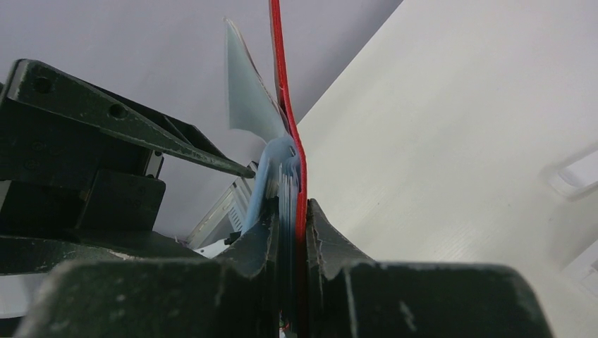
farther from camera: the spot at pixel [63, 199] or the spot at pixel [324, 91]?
the spot at pixel [324, 91]
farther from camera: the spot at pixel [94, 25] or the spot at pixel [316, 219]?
the spot at pixel [94, 25]
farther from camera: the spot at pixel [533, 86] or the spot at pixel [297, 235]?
the spot at pixel [533, 86]
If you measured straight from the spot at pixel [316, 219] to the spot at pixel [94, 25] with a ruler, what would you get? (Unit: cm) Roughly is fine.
55 centimetres
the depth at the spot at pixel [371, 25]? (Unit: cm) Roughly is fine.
69 centimetres
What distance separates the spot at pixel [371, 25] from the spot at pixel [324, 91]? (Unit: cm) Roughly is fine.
18 centimetres
